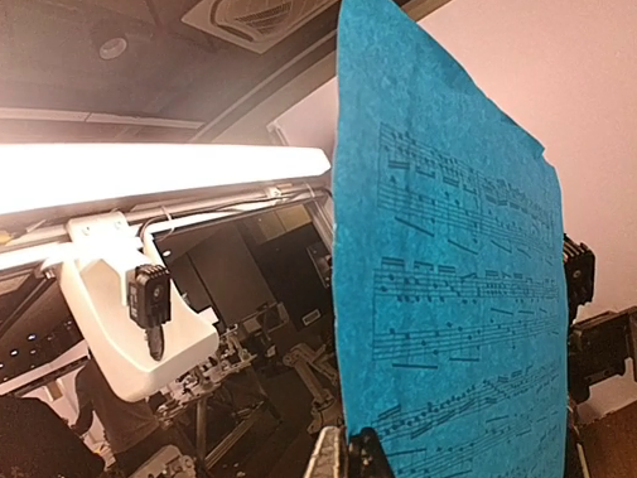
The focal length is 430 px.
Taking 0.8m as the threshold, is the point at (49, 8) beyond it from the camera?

Yes.

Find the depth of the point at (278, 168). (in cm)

65.5cm.

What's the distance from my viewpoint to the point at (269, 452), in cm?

358.7cm.

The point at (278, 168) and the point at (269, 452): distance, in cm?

360.7cm.

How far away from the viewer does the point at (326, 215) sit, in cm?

92.7cm.

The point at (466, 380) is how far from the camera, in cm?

11.8cm.

